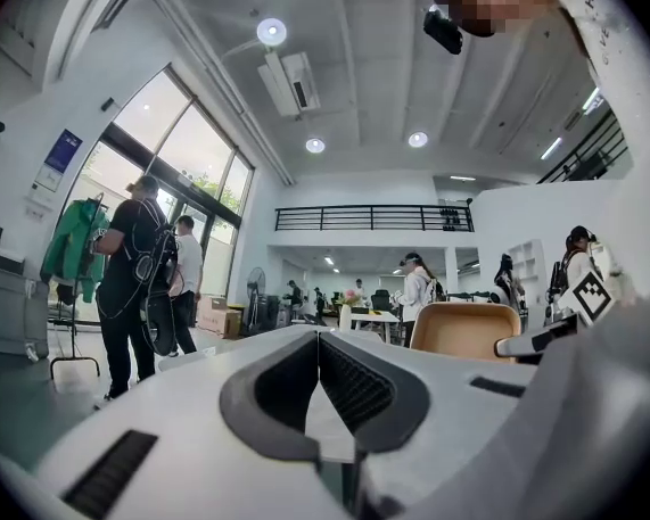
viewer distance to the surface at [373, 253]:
17.5 ft
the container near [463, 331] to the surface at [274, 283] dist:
18.4 ft
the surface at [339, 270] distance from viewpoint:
23.5 ft
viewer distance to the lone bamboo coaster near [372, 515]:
not in frame
